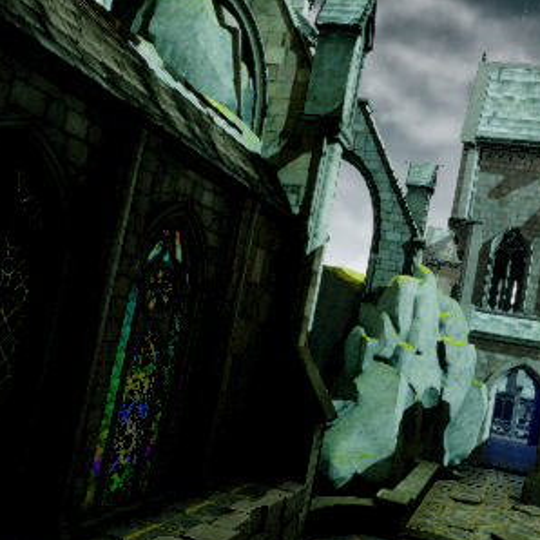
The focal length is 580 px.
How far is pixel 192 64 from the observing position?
14.4 m

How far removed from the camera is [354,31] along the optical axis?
13.6 m

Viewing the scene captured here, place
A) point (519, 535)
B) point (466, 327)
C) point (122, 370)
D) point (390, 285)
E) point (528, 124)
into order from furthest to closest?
1. point (528, 124)
2. point (466, 327)
3. point (390, 285)
4. point (519, 535)
5. point (122, 370)

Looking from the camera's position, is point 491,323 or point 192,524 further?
point 491,323

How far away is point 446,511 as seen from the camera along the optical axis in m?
17.1

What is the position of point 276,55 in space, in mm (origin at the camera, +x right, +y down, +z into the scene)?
(254, -5112, 14473)

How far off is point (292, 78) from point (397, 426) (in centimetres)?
1286

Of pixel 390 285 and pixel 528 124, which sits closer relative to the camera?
pixel 390 285

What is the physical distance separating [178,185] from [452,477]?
1793 cm

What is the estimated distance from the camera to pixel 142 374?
1091 cm

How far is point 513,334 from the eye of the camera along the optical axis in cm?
2598

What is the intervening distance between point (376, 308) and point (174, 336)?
1397 centimetres

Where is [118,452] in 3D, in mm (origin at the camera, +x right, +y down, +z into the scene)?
(-2662, 3352, 11214)

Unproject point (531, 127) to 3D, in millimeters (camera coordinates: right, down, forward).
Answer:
(13380, -7338, 28125)

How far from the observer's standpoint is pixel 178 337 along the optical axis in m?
10.3

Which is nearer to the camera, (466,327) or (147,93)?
(147,93)

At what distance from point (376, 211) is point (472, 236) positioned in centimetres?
642

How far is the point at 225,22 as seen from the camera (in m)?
16.6

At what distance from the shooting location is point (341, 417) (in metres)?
21.6

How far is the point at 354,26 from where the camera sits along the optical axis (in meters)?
13.5

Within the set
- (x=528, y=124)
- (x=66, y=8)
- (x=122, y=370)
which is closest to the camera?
(x=66, y=8)

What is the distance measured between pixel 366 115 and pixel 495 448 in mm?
19819

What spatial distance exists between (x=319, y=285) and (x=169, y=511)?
700 inches
